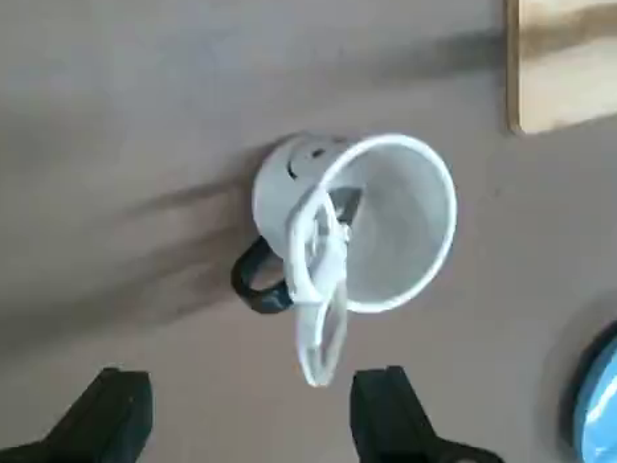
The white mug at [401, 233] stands 0.14 metres high.
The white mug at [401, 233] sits 0.31 metres from the camera.
